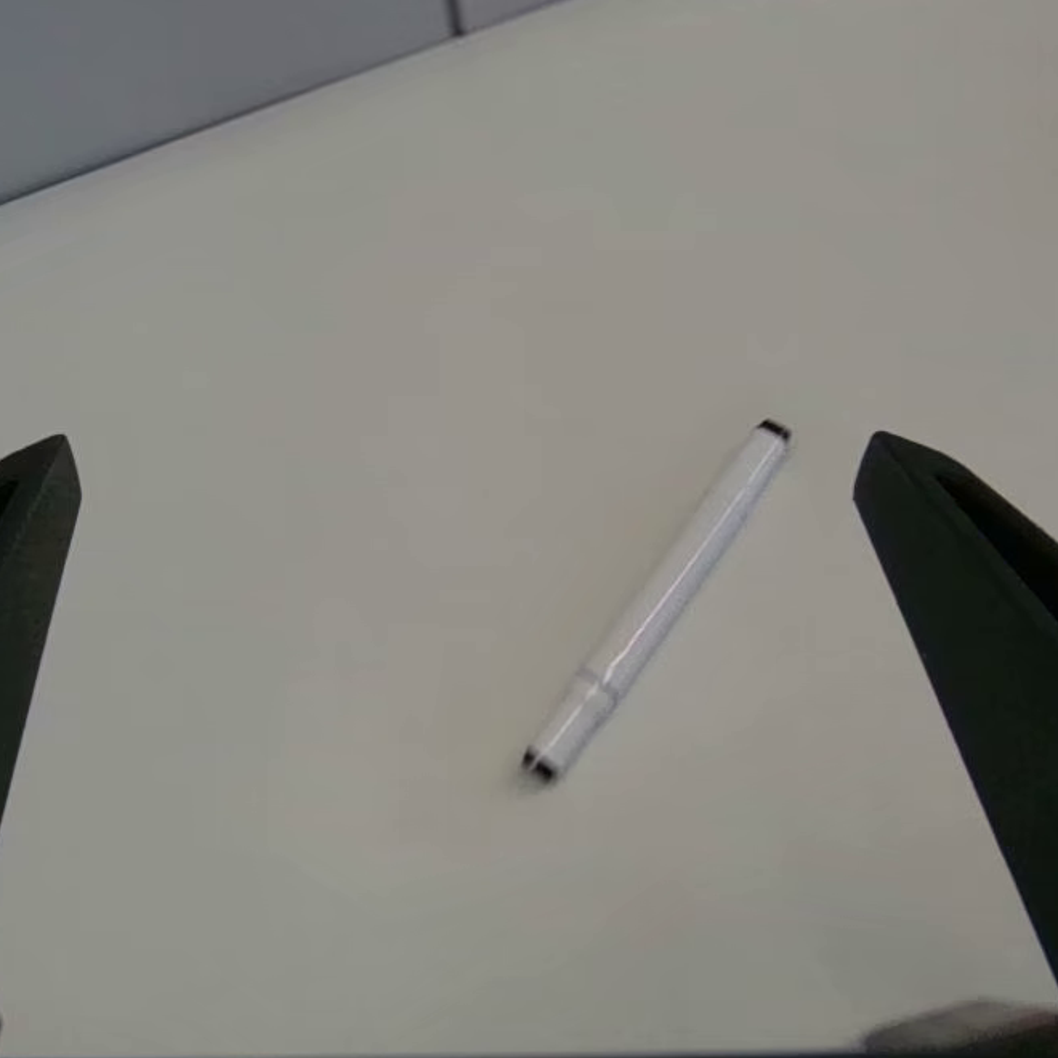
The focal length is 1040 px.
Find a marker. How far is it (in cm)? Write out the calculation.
Location: (613, 666)
Edge pixels: (535, 774), (786, 428)
Size in the image = √((786 - 535)² + (774 - 428)²) = 427 px
Real size ≈ 15.8 cm
Depth = focal length × real size / size in the image = 1040 × 15.8 / 427 = 38.5 cm
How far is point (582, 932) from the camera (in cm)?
33.4
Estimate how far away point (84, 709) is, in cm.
40.1
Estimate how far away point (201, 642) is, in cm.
40.3
